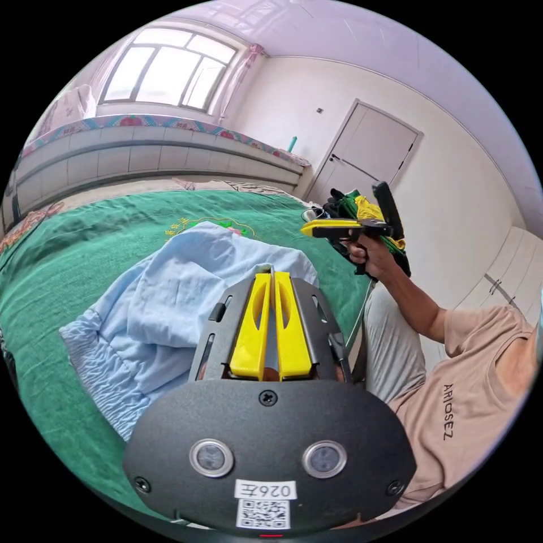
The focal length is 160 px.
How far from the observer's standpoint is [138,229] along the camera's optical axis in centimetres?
50.7

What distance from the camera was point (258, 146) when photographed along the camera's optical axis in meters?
2.100

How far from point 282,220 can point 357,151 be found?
3144 mm

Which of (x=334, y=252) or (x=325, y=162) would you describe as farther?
(x=325, y=162)

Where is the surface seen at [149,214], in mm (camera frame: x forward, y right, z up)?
(586, -591, 298)

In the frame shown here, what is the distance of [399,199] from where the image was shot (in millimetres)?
2446

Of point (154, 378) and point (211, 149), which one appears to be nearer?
point (154, 378)

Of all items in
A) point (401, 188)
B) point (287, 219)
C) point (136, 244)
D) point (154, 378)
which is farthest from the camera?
point (401, 188)

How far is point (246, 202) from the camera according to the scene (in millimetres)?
1080

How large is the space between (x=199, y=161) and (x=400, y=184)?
3.637 meters

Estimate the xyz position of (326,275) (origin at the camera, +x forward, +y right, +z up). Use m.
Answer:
(0.784, 0.268, 0.006)

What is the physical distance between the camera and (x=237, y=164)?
2134mm

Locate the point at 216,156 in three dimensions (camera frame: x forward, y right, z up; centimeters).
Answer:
(178.7, -79.7, 168.0)

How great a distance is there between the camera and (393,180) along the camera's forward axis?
234.2cm

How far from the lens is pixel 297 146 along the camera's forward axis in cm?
307.7

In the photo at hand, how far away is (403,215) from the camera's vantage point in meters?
2.508

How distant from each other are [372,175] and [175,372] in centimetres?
394.4

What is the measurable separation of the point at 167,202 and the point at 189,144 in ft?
4.730

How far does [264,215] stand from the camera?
1.035m

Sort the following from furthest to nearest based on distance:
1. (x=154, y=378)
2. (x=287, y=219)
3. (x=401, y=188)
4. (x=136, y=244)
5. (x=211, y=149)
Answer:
(x=401, y=188) > (x=211, y=149) > (x=287, y=219) > (x=136, y=244) > (x=154, y=378)

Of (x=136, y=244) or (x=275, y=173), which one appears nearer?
(x=136, y=244)

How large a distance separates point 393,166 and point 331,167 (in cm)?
136.7

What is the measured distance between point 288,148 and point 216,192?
3.274 m
